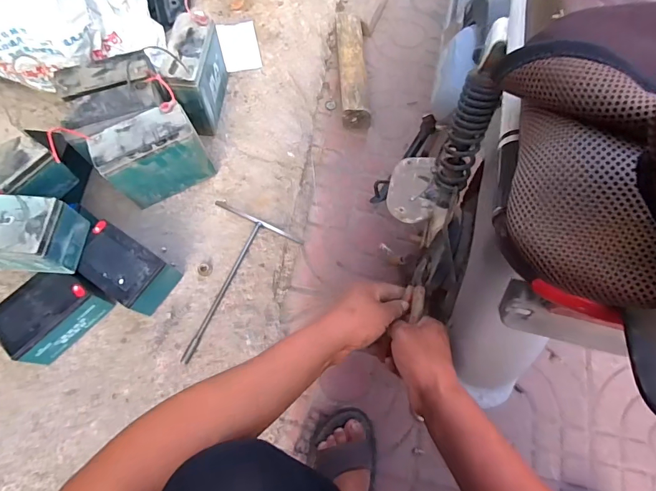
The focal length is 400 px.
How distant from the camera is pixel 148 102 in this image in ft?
2.48

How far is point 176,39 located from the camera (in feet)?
2.65

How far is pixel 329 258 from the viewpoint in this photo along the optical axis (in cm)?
85.0

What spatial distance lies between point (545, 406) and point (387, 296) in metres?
0.42

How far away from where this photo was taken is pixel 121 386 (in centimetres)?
71.5

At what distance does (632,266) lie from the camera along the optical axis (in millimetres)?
207

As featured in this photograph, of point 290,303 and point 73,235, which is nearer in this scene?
point 73,235

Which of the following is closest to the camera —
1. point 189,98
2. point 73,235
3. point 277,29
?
point 73,235

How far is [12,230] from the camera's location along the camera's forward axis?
615mm

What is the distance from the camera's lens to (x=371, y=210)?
0.88m

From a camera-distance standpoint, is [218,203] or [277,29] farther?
[277,29]

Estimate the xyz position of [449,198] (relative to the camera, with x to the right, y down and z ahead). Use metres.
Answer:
(0.156, -0.060, 0.515)

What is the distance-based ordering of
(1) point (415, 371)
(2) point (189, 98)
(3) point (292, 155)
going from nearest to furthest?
(1) point (415, 371) → (2) point (189, 98) → (3) point (292, 155)

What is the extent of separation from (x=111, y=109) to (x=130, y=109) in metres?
0.03

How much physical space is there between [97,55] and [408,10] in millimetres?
804

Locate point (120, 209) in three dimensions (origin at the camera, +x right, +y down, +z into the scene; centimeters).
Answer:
(-43.6, -7.5, 84.9)

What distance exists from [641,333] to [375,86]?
925 millimetres

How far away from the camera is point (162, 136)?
715 mm

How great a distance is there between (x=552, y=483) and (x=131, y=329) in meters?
0.80

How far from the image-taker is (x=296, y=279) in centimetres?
83.2

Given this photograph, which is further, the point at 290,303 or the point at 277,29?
the point at 277,29

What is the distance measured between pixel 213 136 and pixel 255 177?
0.487 feet

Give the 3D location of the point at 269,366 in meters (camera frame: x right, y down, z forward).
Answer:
(-0.058, 0.121, 0.404)
